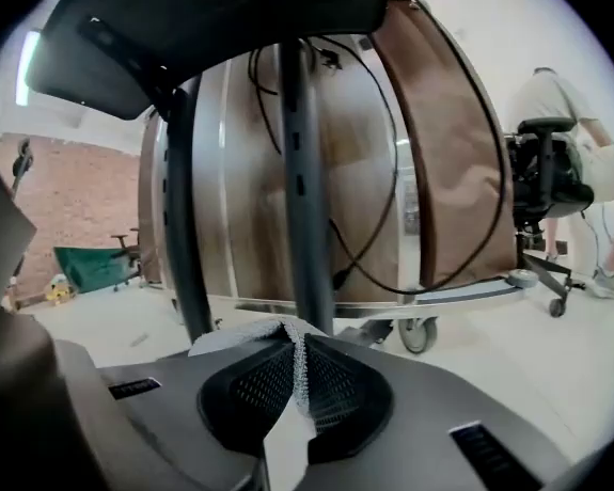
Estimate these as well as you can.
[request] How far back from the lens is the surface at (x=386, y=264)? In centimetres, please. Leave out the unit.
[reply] 25.4
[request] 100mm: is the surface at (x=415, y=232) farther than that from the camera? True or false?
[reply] true
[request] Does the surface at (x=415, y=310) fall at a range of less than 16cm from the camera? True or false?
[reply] false
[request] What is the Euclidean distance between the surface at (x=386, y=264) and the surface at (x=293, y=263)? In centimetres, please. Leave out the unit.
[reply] 16.4
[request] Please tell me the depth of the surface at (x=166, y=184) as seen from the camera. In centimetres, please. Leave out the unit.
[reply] 18.3
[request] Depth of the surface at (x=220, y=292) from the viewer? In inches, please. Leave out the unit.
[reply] 14.8
